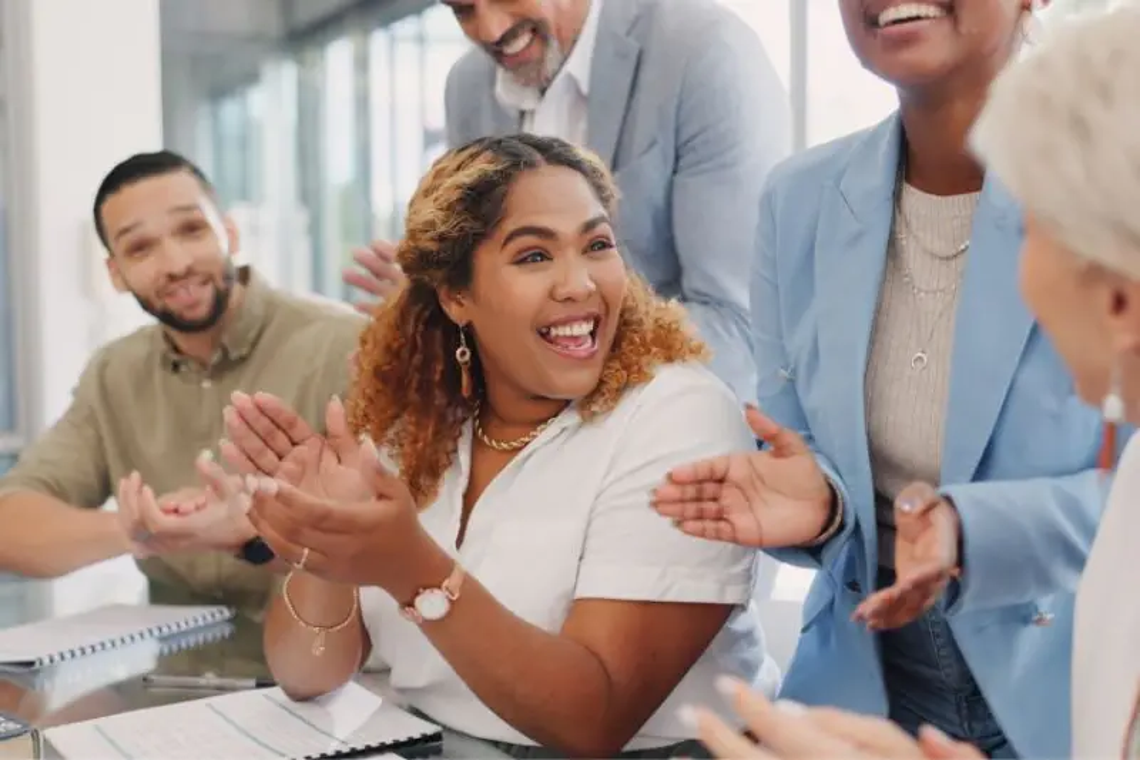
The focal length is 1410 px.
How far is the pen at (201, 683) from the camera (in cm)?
185.4
